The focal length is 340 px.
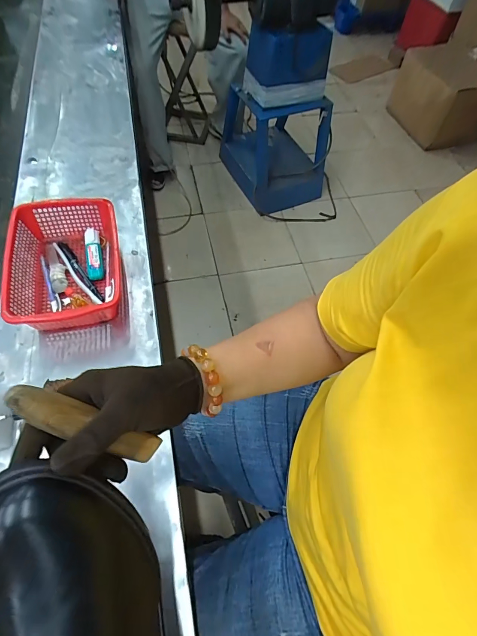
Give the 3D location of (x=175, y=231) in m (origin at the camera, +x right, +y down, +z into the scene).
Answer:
(-0.312, -0.427, 1.688)

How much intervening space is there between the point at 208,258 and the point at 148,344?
3.703 feet

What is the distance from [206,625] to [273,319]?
35.6cm

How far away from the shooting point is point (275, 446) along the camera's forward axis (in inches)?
17.93

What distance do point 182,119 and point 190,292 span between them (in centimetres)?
120.6

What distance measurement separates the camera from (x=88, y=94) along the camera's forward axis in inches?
32.58

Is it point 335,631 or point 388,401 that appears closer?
point 388,401

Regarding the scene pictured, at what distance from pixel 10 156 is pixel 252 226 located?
3.761 ft

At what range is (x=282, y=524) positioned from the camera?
454 millimetres

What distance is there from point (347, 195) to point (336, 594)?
187.2 cm

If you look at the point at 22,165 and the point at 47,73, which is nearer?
the point at 22,165

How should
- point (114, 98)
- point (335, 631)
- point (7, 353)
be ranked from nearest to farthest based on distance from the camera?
point (335, 631) → point (7, 353) → point (114, 98)

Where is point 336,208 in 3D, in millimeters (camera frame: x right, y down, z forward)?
(519, -582, 1806)

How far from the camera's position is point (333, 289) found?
1.101ft

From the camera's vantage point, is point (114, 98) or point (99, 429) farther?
point (114, 98)

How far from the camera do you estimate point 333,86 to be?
2.297 meters

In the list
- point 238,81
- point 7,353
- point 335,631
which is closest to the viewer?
point 335,631

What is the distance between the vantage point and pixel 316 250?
1.648 metres

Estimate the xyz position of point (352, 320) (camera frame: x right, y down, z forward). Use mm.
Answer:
(97, 2, 290)

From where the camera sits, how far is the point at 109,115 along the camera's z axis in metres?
0.795

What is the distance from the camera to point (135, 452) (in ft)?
0.923

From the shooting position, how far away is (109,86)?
869 mm

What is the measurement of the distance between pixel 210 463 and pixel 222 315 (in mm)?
994
